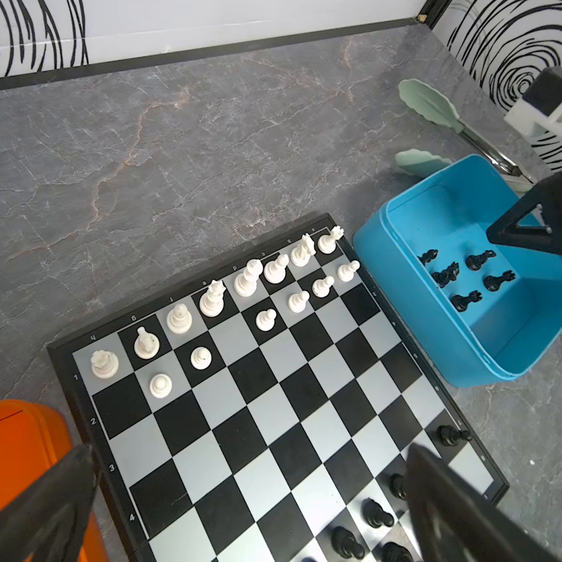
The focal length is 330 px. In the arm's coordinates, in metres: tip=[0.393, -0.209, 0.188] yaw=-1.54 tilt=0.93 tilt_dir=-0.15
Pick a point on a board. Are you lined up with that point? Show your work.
Board: pixel (249, 462)
Spot straight below the gripper: (196, 451)
Offset right in the image ≈ 0.040 m
Offset up in the image ≈ -0.008 m
Image right, in the arm's axes = (cos(yaw), sin(yaw)) = (cos(-1.54), sin(-1.54)) = (0.031, -1.000)
Image up, in the arm's axes = (-sin(yaw), cos(yaw)) = (1.000, 0.031)
Move = offset right * image right + offset up * image up = 0.040 * (0.031, -1.000) + (-0.008) * (1.000, 0.031) = (-0.007, -0.040) m
Goal = tip + move = (0.393, -0.209) + (-0.007, -0.040) = (0.386, -0.249) m
Length of the move = sqrt((-0.007)^2 + (-0.040)^2) = 0.041 m
Lined up (within 0.02 m)? 0.041 >= 0.02, so no
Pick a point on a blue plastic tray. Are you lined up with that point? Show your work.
Blue plastic tray: pixel (505, 343)
Spot straight below the gripper: (196, 451)
Offset right in the image ≈ 0.329 m
Offset up in the image ≈ 0.091 m
Image right, in the arm's axes = (cos(yaw), sin(yaw)) = (cos(-1.54), sin(-1.54)) = (0.031, -1.000)
Image up, in the arm's axes = (-sin(yaw), cos(yaw)) = (1.000, 0.031)
Move = offset right * image right + offset up * image up = 0.329 * (0.031, -1.000) + 0.091 * (1.000, 0.031) = (0.101, -0.326) m
Goal = tip + move = (0.393, -0.209) + (0.101, -0.326) = (0.494, -0.535) m
Length of the move = sqrt(0.101^2 + (-0.326)^2) = 0.341 m
Lined up (within 0.02 m)? 0.341 >= 0.02, so no
